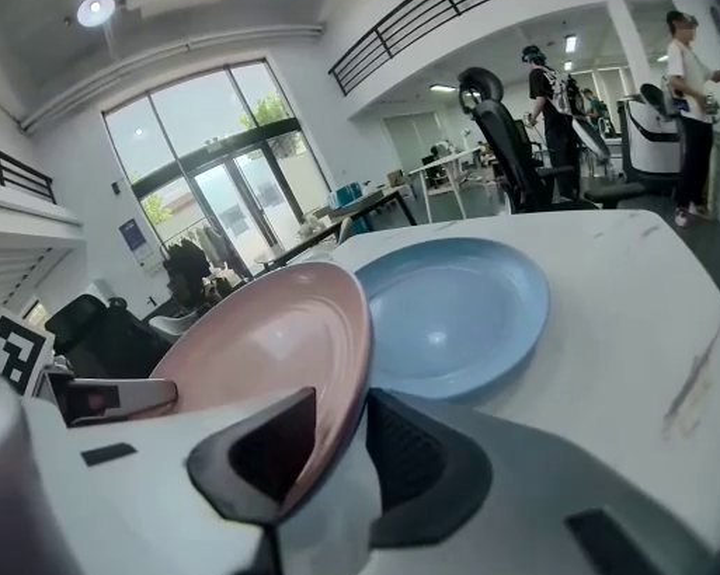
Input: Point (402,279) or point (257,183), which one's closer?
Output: point (402,279)
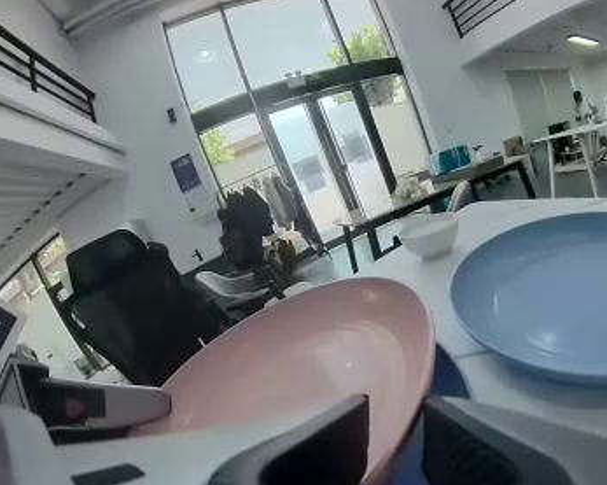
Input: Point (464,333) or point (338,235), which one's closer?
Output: point (464,333)
